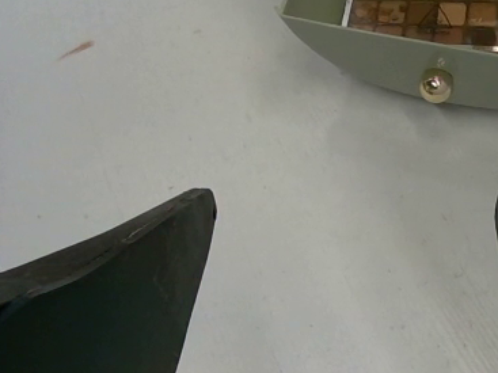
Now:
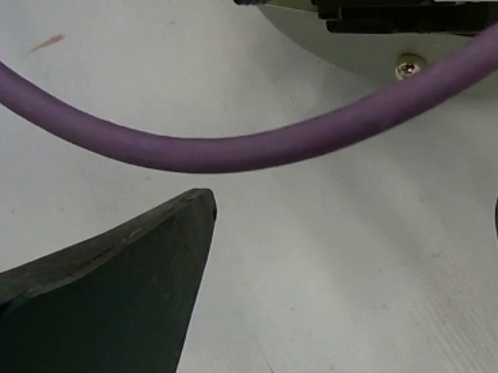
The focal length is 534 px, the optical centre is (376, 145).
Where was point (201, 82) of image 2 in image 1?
[225, 91]
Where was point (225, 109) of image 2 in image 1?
[248, 119]
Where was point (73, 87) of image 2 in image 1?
[100, 94]
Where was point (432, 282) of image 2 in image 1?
[453, 304]
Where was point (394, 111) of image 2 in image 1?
moved
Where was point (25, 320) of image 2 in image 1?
on the gripper
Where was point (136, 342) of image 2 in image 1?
on the gripper
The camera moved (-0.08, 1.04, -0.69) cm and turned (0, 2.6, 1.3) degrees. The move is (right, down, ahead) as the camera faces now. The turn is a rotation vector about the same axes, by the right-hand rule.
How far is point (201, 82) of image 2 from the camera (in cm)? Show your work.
Match in image 1: (225, 91)
Lens distortion: small
Without the rotation = (225, 91) rotated by (0, -2.6, -1.3) degrees = (197, 94)
Parallax in y = 94 − 82 = 12 px
Pixels from centre = 94 − 145 = -51 px
Depth = (focal length × move down − pixels from centre × move ahead) ÷ parallax = (534 × 1.04 − (-51) × (-0.69)) ÷ 12 = (555.36 − 35.19) ÷ 12 = 520.17 ÷ 12 = 43.3 cm
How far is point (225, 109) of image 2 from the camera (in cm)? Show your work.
Match in image 1: (248, 119)
Lens distortion: small
Without the rotation = (248, 119) rotated by (0, -2.6, -1.3) degrees = (222, 122)
Parallax in y = 122 − 109 = 13 px
Pixels from centre = 122 − 145 = -23 px
Depth = (focal length × move down − pixels from centre × move ahead) ÷ parallax = (534 × 1.04 − (-23) × (-0.69)) ÷ 13 = (555.36 − 15.87) ÷ 13 = 539.49 ÷ 13 = 41.5 cm
